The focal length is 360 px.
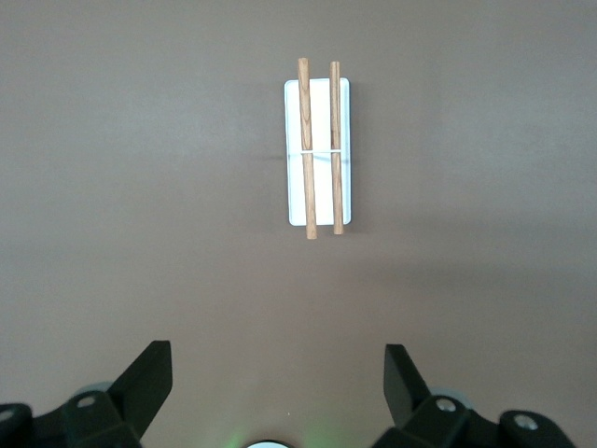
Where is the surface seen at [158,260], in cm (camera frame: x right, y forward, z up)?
(-26.1, 65.6, -6.0)

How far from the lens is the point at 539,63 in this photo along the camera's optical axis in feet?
1.886

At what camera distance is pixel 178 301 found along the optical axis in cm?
66.7

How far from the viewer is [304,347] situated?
672 millimetres

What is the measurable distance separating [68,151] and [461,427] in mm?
723

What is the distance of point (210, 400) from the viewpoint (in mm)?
698

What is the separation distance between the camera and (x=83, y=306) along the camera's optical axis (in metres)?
0.676

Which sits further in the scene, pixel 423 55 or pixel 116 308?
pixel 116 308

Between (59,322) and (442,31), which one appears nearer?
(442,31)

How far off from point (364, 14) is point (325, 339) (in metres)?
0.558

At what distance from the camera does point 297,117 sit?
1.952 ft

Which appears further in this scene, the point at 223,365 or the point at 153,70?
the point at 223,365

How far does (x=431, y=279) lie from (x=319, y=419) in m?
0.345

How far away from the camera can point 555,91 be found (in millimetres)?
581

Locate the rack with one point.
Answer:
(317, 149)

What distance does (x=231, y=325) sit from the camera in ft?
2.201

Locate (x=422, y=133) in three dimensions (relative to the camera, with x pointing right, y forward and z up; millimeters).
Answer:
(201, 601, 158)

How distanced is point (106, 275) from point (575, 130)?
2.791 feet
